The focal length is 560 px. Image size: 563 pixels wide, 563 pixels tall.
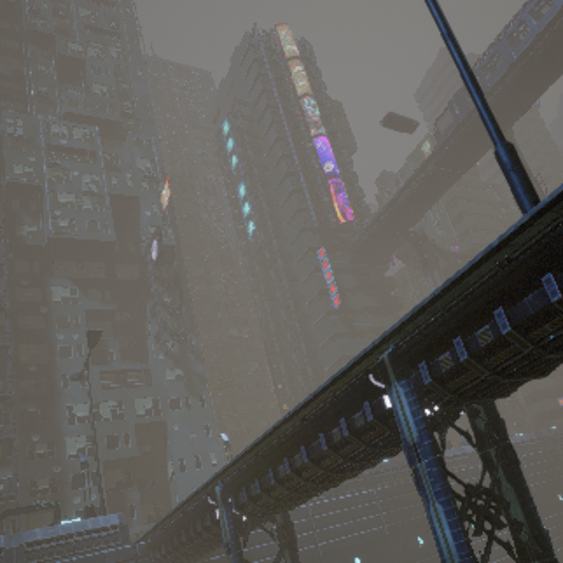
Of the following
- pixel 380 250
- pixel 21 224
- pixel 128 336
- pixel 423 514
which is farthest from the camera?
pixel 380 250

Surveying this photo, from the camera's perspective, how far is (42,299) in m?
55.7

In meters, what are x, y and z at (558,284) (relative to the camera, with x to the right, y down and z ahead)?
(5.24, 0.05, 9.96)

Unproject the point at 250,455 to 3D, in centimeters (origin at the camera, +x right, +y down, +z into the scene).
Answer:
(-108, 681, 2156)

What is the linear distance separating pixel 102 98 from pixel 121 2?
21.4 meters

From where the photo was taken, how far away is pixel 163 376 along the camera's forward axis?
184 feet

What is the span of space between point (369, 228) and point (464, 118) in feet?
58.5

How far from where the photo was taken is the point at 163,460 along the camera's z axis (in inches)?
2153

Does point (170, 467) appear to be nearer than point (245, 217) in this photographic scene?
Yes

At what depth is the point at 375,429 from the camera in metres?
15.7

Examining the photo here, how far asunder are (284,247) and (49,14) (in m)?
38.7

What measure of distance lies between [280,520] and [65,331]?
118 ft

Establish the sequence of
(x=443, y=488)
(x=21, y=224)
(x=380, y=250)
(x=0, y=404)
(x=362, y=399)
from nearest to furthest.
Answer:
(x=443, y=488) → (x=362, y=399) → (x=0, y=404) → (x=21, y=224) → (x=380, y=250)

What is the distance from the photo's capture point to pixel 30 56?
71.4 metres

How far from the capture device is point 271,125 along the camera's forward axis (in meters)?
81.4

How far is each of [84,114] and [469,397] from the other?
64.3 meters

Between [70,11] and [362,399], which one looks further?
[70,11]

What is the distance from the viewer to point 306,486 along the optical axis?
63.7ft

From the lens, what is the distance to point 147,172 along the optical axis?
64.9 meters

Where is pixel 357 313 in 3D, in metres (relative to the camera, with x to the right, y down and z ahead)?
(9.89, 4.22, 69.52)

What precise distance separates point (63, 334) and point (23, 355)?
3.82 metres

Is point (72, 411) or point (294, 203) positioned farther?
point (294, 203)

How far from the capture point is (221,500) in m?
24.3
